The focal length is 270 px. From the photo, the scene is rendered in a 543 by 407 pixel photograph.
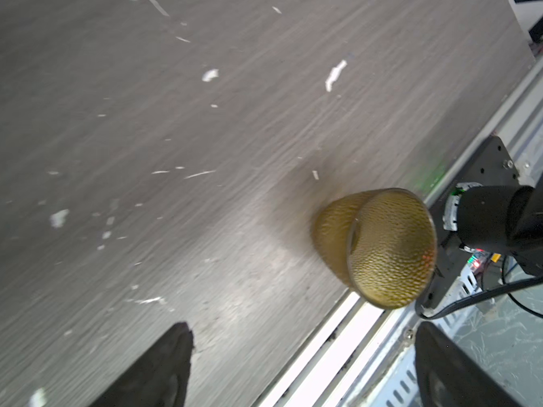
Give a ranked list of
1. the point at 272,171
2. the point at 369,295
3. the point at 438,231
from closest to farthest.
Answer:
the point at 369,295 → the point at 272,171 → the point at 438,231

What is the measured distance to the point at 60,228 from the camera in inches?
7.46

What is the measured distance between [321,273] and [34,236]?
20.6cm

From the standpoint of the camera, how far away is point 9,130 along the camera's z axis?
0.592 ft

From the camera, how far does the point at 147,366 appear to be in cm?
8.3

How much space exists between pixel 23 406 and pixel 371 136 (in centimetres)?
31.4

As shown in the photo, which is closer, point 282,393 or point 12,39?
point 12,39

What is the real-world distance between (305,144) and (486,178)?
0.741 feet

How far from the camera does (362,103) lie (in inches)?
9.95

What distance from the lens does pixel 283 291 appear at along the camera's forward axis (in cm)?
23.6

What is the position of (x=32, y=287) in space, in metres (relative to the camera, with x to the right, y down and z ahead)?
(-0.146, 0.048, 0.186)

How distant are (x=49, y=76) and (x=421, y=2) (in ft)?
1.138

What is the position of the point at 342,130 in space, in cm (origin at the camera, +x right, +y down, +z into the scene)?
(6.8, -6.5, 24.7)

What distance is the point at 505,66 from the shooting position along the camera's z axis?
0.314 metres

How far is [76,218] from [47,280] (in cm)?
3.9

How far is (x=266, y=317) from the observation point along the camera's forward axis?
0.761 feet

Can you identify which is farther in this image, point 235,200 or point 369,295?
point 235,200

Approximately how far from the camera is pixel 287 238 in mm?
235

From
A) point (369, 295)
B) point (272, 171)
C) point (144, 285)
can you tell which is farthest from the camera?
point (272, 171)

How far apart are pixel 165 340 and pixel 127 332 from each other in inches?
5.34

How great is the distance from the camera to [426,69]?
0.903 feet

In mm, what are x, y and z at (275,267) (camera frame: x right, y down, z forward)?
(5, 50, 233)
